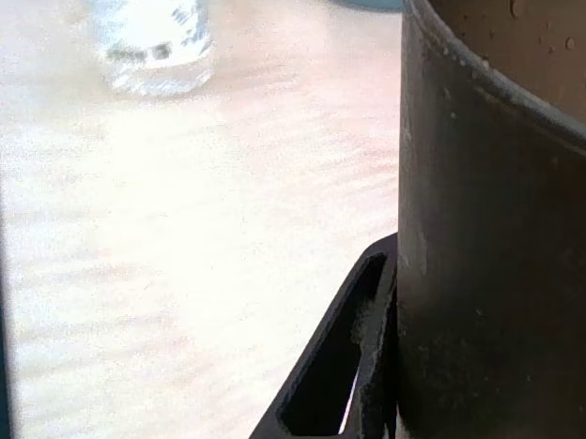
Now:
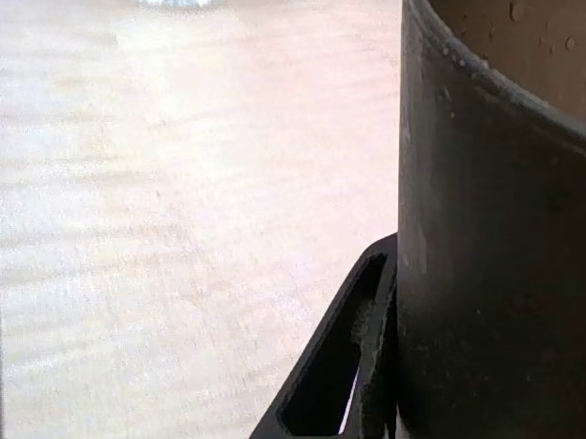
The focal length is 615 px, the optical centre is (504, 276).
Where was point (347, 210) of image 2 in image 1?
[314, 292]
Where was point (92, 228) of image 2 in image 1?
[90, 322]
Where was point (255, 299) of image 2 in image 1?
[233, 381]
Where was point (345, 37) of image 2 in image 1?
[314, 119]
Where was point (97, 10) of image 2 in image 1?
[87, 104]
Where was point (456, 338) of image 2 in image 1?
on the gripper
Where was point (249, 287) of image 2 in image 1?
[227, 370]
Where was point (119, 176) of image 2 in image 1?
[112, 271]
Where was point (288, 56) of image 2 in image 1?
[262, 141]
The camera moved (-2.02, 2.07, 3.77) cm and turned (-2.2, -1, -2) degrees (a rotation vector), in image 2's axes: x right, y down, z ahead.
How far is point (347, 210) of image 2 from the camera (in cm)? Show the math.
Match in image 1: (314, 292)
Lens distortion: small
Corrected for the turn = (314, 292) rotated by (2.2, 1, 2) degrees = (326, 262)
Shift in y = 262 − 210 = 52 px
Pixels from centre = 262 − 276 = -14 px
Depth = (focal length × move down − pixels from centre × move ahead) / shift = (615 × 2.07 − (-14) × 3.77) / 52 = (1273.05 − (-52.78)) / 52 = 1325.83 / 52 = 25.5 cm
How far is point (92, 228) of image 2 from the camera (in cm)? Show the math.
Match in image 1: (90, 322)
Lens distortion: small
Corrected for the turn = (90, 322) rotated by (2.2, 1, 2) degrees = (105, 284)
Shift in y = 284 − 228 = 56 px
Pixels from centre = 284 − 276 = 8 px
Depth = (focal length × move down − pixels from centre × move ahead) / shift = (615 × 2.07 − 8 × 3.77) / 56 = (1273.05 − 30.16) / 56 = 1242.89 / 56 = 22.2 cm
